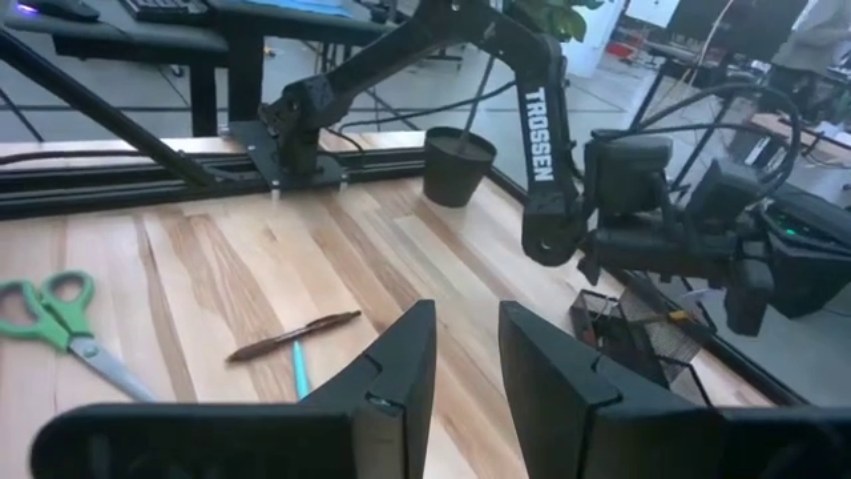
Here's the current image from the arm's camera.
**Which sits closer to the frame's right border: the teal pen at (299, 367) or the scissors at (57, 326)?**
The teal pen.

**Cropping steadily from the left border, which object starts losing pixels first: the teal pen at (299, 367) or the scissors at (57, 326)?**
The scissors.

